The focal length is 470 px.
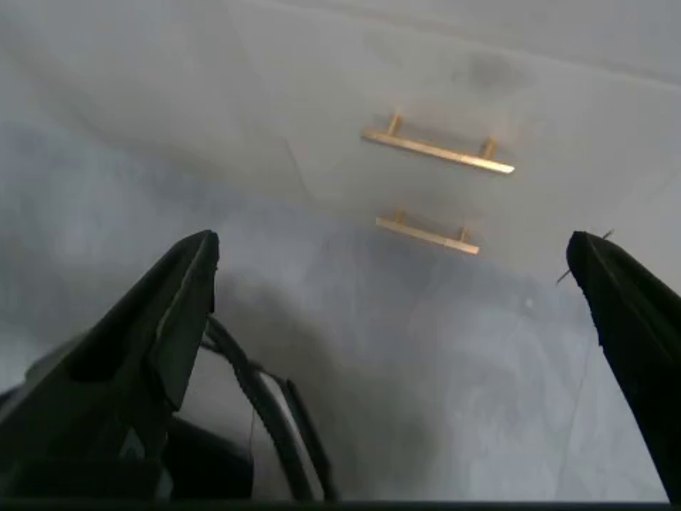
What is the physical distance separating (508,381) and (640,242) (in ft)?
1.10

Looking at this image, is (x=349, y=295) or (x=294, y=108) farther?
(x=349, y=295)

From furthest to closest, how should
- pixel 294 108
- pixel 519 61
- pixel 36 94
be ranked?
pixel 36 94
pixel 294 108
pixel 519 61

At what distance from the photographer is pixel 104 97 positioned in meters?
0.62

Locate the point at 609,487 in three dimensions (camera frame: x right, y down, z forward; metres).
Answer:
(0.405, 0.350, 0.676)

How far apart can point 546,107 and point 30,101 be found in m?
0.73

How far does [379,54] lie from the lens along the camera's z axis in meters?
0.38

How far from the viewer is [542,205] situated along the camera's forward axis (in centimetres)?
50.1

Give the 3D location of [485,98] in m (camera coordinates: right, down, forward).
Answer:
(0.121, -0.131, 0.381)

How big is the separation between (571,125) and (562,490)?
58.1cm

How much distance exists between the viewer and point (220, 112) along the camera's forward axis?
0.56 m

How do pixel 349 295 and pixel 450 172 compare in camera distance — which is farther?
pixel 349 295

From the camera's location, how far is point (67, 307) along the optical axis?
89.8 centimetres

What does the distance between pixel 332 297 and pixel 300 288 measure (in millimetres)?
62

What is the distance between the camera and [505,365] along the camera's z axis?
2.479 feet

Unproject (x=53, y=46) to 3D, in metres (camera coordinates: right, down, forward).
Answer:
(-0.328, -0.239, 0.542)

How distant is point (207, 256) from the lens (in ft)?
0.39

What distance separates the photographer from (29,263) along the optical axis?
0.94 meters

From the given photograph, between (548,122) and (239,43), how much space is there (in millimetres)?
283

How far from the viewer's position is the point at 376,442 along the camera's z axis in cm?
75.9

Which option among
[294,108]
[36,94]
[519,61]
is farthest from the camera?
[36,94]

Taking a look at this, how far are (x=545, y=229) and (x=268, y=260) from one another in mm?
499

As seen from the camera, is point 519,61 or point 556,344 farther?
point 556,344
